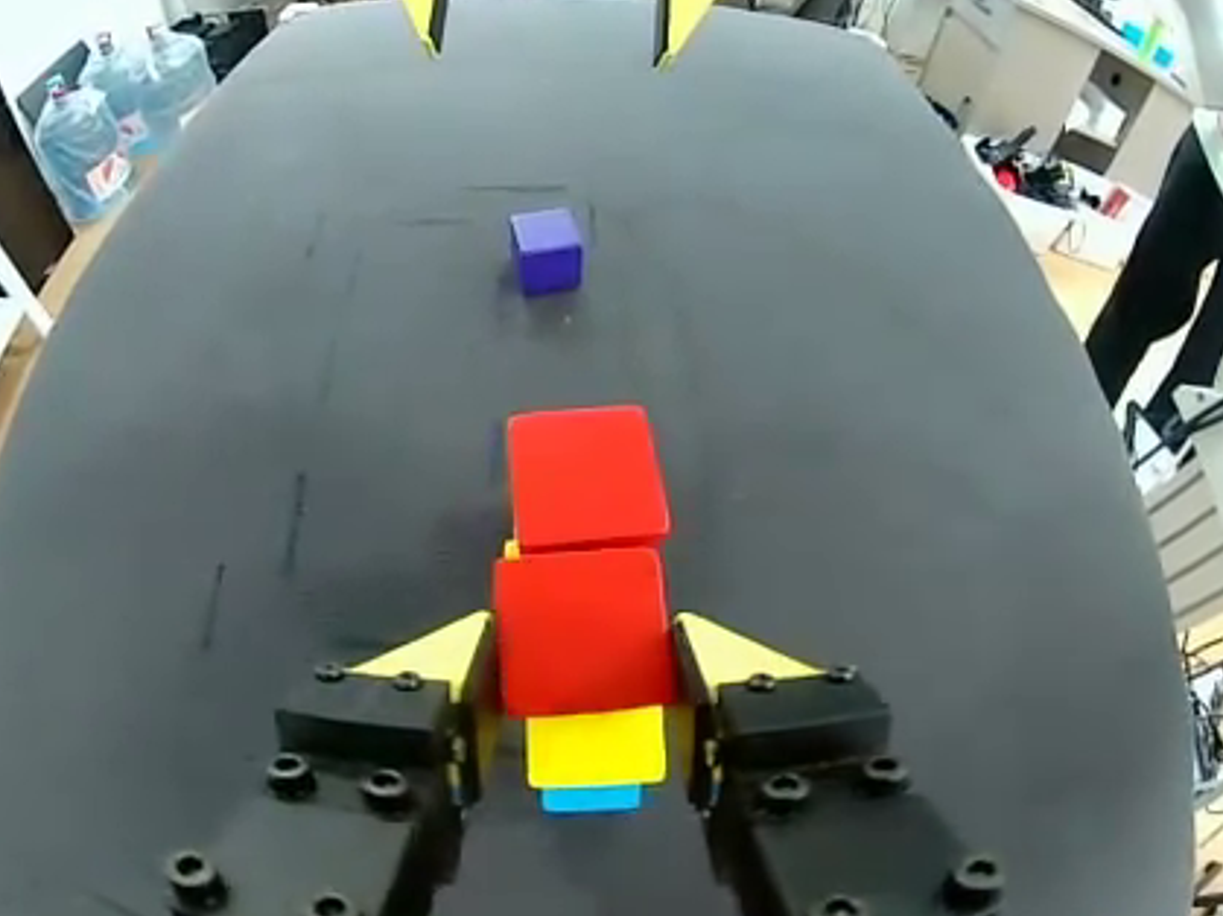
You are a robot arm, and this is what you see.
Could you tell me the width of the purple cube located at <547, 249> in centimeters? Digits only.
3.4
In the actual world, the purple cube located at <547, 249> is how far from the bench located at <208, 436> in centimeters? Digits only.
18.8
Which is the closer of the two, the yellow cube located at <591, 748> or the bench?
yellow cube
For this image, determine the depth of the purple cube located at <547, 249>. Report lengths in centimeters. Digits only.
29.0
